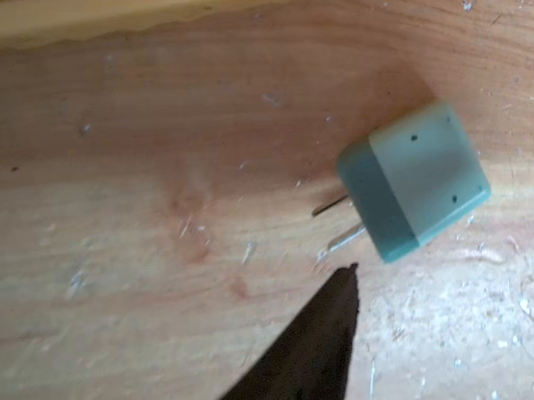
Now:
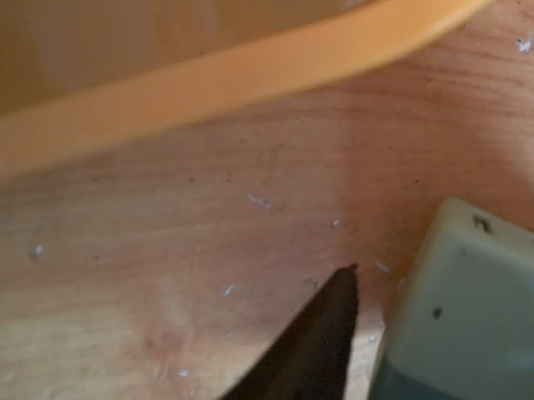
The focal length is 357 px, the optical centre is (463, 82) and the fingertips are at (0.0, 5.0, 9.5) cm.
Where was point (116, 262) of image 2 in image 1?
[152, 140]
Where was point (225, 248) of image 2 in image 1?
[242, 133]
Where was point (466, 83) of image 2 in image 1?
[426, 27]
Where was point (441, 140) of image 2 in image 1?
[407, 65]
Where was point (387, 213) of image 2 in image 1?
[366, 114]
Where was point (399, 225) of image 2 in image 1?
[374, 123]
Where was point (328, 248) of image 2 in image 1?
[321, 137]
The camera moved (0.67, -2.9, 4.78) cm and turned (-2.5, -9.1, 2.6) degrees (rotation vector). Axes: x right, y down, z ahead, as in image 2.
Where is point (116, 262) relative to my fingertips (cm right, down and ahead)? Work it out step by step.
Same point in image 1: (152, 140)
Lens distortion: small
Without the rotation = (152, 140) rotated by (2.5, 9.1, -2.6) degrees = (244, 130)
Parallax in y = 130 − 262 = -132 px
Pixels from centre = 130 − 82 = 48 px
Depth = (focal length × move down − pixels from centre × move ahead) ÷ parallax = (357 × (-2.9) − 48 × 4.78) ÷ (-132) = (-1035.3 − 229.44) ÷ (-132) = -1264.74 ÷ (-132) = 9.6 cm
Right of the camera ≈ -9.4 cm
Down from the camera ≈ 4.6 cm
Offset = (right, down, depth) − fingertips = (-9.4, 4.6, 9.6) − (0.0, 5.0, 9.5) = (-9.4, -0.4, 0.1) cm
Would the fingertips close on that exact spot? no
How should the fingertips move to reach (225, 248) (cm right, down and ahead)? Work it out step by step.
Same point in image 1: (242, 133)
Lens distortion: small
Without the rotation = (242, 133) rotated by (2.5, 9.1, -2.6) degrees = (317, 122)
Parallax in y = 122 − 248 = -126 px
Pixels from centre = 122 − 82 = 40 px
Depth = (focal length × move down − pixels from centre × move ahead) ÷ parallax = (357 × (-2.9) − 40 × 4.78) ÷ (-126) = (-1035.3 − 191.2) ÷ (-126) = -1226.5 ÷ (-126) = 9.7 cm
Right of the camera ≈ -6.5 cm
Down from the camera ≈ 4.3 cm
Offset = (right, down, depth) − fingertips = (-6.5, 4.3, 9.7) − (0.0, 5.0, 9.5) = (-6.5, -0.7, 0.2) cm
Would the fingertips close on that exact spot? no
